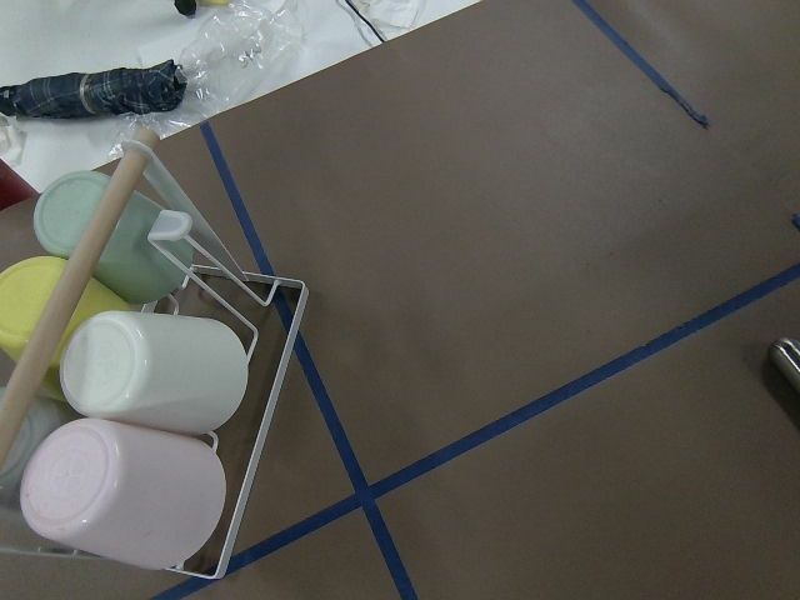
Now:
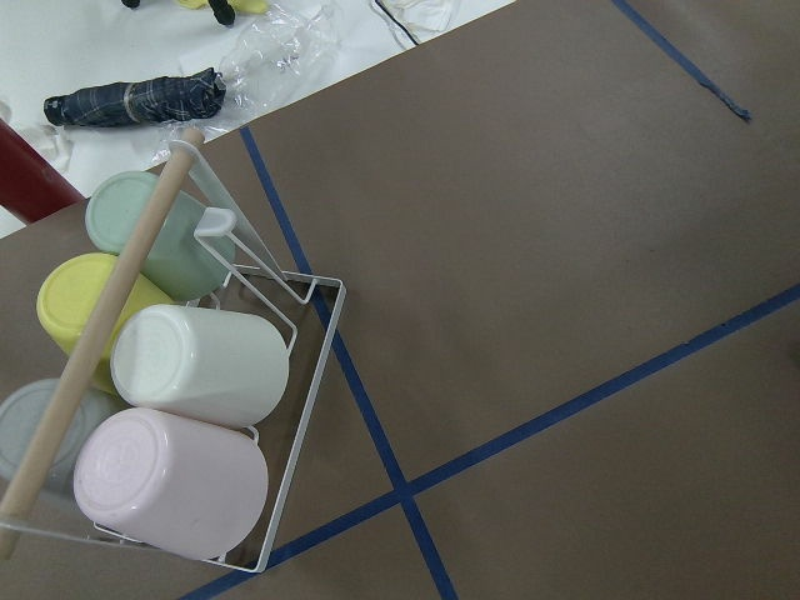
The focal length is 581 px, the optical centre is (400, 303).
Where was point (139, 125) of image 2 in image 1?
[95, 117]
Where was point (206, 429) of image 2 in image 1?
[161, 438]
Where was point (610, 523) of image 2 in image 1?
[568, 523]
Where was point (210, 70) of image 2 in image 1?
[170, 62]
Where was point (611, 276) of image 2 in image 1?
[572, 279]
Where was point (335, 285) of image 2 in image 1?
[297, 286]
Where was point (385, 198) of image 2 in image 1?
[349, 197]
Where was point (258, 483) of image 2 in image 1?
[215, 490]
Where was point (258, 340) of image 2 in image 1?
[214, 346]
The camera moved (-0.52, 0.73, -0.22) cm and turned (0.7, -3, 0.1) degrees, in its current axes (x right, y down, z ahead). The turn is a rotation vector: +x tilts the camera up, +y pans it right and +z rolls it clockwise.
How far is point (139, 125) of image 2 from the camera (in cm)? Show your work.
Match in image 1: (95, 117)
Lens distortion: small
Without the rotation = (95, 117) rotated by (-0.7, 3, -0.1) degrees = (134, 130)
Disparity in x = 134 − 139 = -5 px, too small to triangulate
Depth ≈ 75.7 cm
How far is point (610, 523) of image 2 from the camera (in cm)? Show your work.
Match in image 1: (568, 523)
Lens distortion: small
Without the rotation = (568, 523) rotated by (-0.7, 3, -0.1) degrees = (603, 535)
Disparity in y = 535 − 523 = 12 px
Pixels from centre = 535 − 303 = 232 px
Depth = (focal length × move down − pixels from centre × move ahead) / disparity = (581 × 0.73 − 232 × (-0.22)) / 12 = (424.13 − (-51.04)) / 12 = 475.17 / 12 = 39.6 cm
